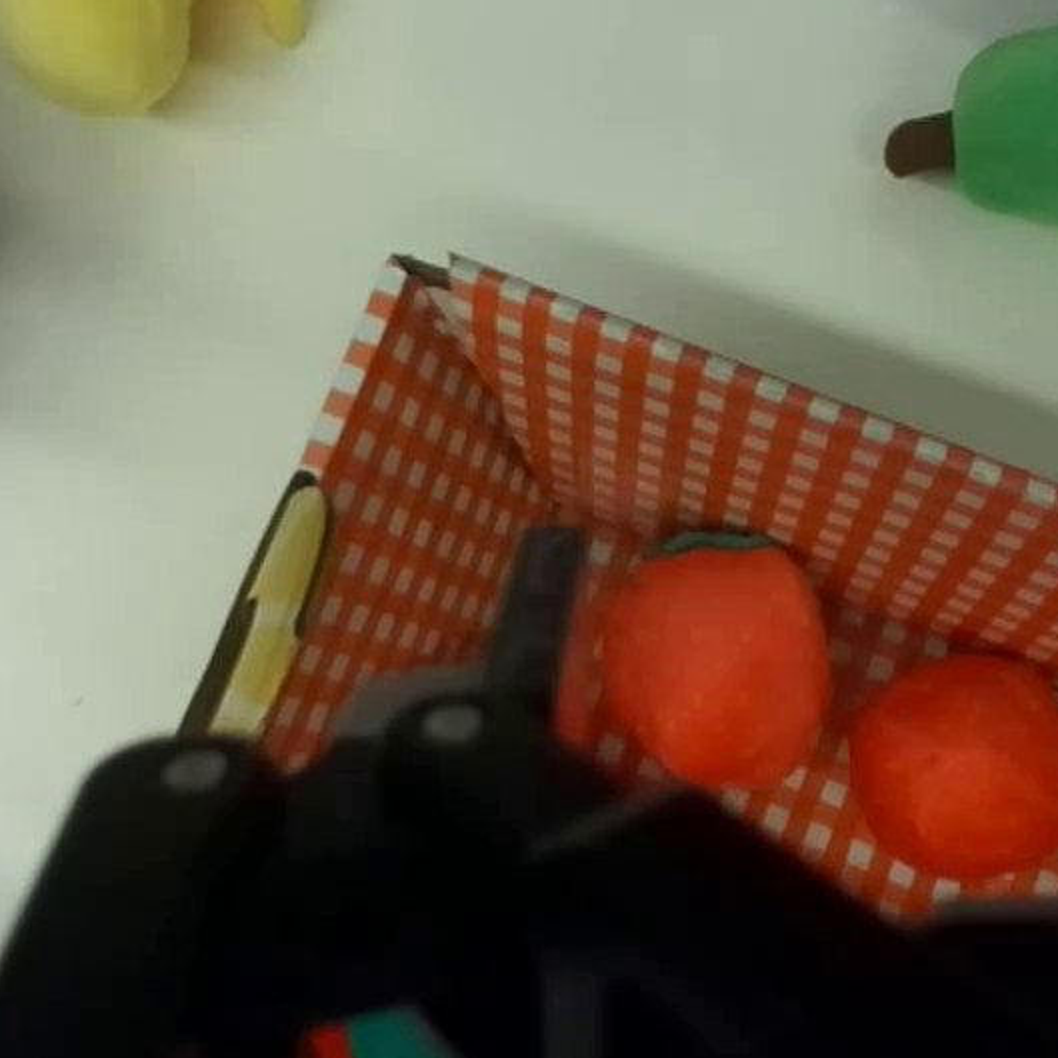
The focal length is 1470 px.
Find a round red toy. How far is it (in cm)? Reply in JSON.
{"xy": [969, 767], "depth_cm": 30.0}
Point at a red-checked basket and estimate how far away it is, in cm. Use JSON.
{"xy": [523, 411], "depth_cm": 31.5}
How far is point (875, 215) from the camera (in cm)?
39.0
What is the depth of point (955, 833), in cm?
30.2
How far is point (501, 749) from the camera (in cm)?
11.3
